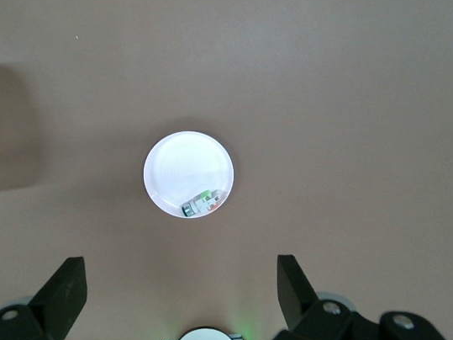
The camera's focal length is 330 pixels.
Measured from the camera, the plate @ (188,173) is 67.9 cm away.
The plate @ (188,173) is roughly 18.3 cm across.
